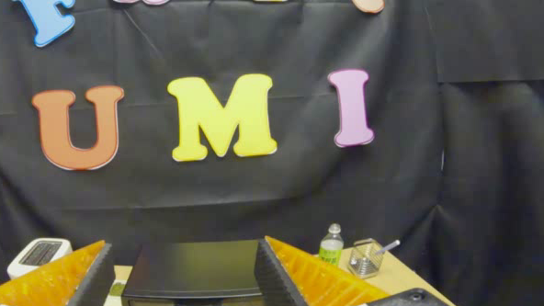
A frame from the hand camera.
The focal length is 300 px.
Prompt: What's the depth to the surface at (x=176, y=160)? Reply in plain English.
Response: Close to 94.5 cm.

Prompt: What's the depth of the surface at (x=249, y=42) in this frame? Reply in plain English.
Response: Roughly 97.5 cm from the viewpoint.

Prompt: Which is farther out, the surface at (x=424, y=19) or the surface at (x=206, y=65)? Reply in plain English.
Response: The surface at (x=424, y=19) is farther.

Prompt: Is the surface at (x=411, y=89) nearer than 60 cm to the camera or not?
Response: Nope

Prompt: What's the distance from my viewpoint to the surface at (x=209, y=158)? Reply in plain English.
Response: About 98.0 cm.

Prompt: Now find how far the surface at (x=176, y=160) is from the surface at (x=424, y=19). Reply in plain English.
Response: Around 134.1 cm.

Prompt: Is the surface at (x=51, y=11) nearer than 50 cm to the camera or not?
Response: Nope

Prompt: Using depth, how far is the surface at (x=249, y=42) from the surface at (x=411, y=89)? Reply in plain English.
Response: Roughly 73.1 cm.

